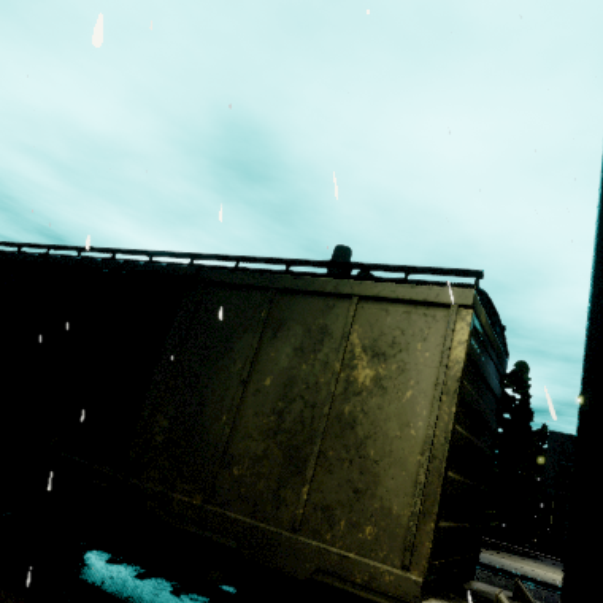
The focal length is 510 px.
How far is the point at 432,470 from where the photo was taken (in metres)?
5.40

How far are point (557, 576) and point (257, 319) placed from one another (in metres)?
26.4

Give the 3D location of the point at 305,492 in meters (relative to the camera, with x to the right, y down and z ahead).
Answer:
(0.07, 2.22, 5.98)

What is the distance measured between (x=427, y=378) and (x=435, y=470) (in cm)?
102

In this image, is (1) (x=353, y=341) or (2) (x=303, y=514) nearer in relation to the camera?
(2) (x=303, y=514)

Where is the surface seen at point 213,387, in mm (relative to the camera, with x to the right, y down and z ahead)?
(-1180, 1200, 7263)

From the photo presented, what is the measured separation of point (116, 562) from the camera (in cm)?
959

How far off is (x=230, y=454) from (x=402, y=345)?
8.59ft

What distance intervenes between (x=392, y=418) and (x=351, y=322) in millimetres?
1346

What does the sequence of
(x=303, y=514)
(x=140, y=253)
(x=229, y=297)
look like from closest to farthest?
(x=303, y=514), (x=229, y=297), (x=140, y=253)

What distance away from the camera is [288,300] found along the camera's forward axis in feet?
23.7

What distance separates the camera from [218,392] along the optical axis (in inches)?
283

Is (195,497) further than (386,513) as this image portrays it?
Yes

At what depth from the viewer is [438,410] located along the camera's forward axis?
561cm

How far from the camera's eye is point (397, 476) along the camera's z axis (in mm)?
5578

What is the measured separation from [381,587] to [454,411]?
193 centimetres

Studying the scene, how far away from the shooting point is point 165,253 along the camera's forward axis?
9389 mm

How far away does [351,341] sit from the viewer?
649 cm

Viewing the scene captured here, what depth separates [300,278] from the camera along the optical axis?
719 cm

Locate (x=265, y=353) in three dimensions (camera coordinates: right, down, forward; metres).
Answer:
(-0.45, 0.71, 7.07)

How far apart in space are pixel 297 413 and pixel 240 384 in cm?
97

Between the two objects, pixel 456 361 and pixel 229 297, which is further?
pixel 229 297

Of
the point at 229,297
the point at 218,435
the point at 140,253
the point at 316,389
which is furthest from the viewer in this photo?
the point at 140,253
